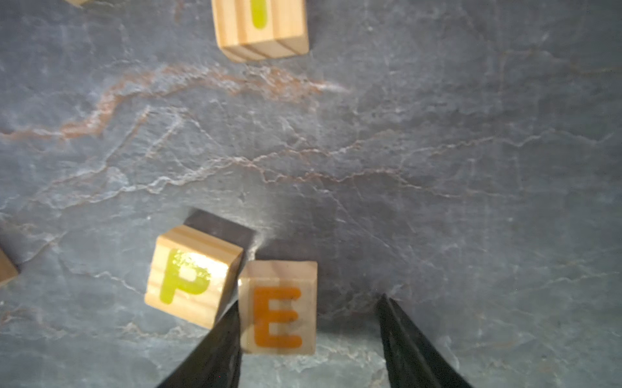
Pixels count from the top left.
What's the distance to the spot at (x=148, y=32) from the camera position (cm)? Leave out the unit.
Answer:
8.4
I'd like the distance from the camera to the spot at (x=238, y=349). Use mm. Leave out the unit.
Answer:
90
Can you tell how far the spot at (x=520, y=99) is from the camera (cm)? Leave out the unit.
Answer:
8.0
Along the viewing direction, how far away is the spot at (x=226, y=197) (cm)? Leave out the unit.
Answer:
9.3
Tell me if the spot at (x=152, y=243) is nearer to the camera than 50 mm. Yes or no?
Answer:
no
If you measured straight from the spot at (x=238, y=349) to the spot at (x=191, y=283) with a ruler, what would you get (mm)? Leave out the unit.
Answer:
32
